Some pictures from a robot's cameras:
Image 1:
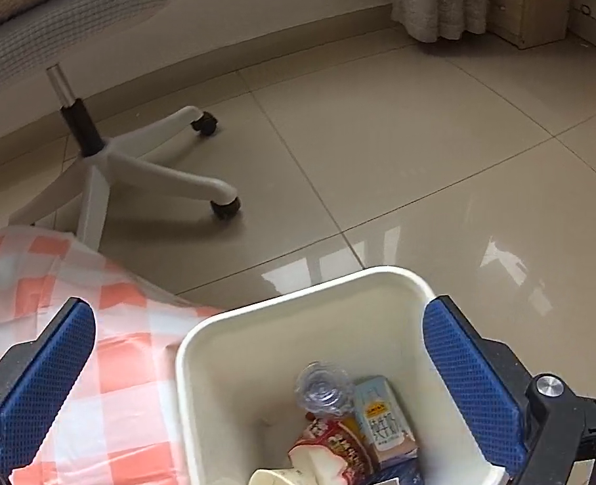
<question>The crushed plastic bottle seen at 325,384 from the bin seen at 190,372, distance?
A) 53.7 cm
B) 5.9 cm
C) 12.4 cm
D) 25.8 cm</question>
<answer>C)</answer>
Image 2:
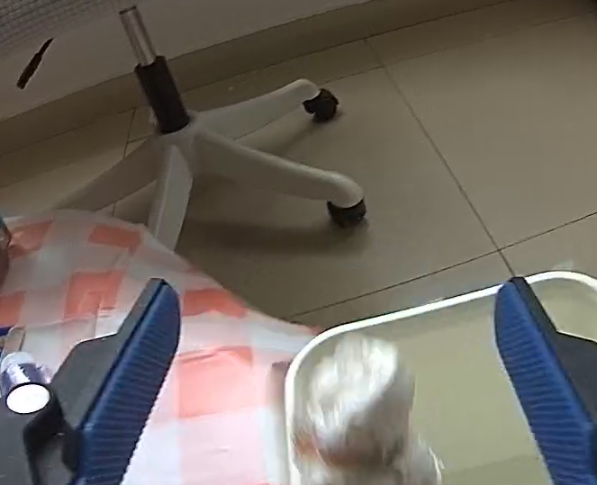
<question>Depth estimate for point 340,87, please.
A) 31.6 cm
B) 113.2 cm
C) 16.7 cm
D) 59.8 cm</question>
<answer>B)</answer>
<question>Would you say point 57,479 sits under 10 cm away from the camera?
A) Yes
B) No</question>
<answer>A)</answer>
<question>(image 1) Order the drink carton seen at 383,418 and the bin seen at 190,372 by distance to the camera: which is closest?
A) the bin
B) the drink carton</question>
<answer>A)</answer>
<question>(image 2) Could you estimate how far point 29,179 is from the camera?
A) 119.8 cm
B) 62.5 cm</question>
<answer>A)</answer>
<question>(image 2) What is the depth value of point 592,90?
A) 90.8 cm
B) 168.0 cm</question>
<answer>A)</answer>
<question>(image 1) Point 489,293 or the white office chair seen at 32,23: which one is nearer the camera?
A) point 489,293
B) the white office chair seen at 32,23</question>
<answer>B)</answer>
